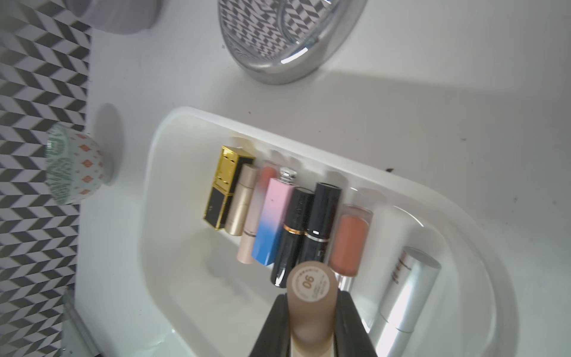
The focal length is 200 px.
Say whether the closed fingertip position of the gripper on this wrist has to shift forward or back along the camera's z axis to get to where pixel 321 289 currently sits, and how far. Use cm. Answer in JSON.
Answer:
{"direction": "back", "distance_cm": 2.0}

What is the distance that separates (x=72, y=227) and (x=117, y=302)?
0.798 ft

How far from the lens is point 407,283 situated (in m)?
0.125

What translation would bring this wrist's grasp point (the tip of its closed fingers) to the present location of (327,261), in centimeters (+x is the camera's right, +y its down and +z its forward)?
(2.0, 0.4, 6.2)

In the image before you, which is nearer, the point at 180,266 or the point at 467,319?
the point at 467,319

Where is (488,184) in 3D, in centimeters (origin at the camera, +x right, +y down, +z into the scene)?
(11.5, -0.2, 12.3)

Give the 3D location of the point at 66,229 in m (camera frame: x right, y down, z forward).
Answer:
(-0.533, 0.088, 0.450)

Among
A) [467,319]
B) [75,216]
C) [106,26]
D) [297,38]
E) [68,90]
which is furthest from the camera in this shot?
[75,216]

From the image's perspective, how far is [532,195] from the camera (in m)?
0.114

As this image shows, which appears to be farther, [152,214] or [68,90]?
[68,90]

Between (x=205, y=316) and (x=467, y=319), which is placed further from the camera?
(x=205, y=316)

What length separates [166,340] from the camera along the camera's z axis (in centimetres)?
28.9

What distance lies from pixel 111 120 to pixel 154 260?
31.6 cm

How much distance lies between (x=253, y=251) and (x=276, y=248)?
0.023 metres

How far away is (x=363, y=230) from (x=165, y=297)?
18.3 cm

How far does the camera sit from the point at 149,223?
188 mm

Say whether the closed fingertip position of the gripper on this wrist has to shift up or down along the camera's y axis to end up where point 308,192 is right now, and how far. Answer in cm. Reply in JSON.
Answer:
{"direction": "up", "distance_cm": 4.7}

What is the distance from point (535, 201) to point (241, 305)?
23.5 centimetres

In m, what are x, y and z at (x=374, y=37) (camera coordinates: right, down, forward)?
(0.056, -0.107, 0.152)

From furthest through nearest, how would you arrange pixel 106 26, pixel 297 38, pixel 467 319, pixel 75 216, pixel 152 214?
pixel 75 216 → pixel 106 26 → pixel 152 214 → pixel 297 38 → pixel 467 319

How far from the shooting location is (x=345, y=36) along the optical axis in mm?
154

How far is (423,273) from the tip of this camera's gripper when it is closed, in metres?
0.078

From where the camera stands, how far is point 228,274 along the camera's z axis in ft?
0.718

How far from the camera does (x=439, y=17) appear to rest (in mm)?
134

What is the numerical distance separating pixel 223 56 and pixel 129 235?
313 millimetres

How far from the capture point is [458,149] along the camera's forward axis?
130mm

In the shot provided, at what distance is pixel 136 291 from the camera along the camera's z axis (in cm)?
32.6
